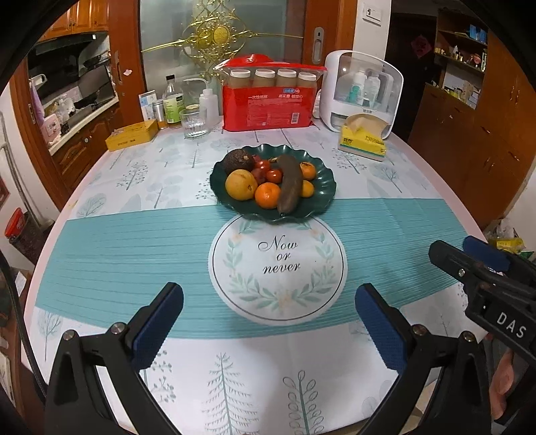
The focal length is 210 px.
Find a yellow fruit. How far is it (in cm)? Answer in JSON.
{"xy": [241, 184], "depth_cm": 33.0}
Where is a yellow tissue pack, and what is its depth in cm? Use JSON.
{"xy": [360, 138], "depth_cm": 47.8}
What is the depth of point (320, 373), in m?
0.188
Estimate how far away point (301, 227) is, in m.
0.334
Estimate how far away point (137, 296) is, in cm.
23.8
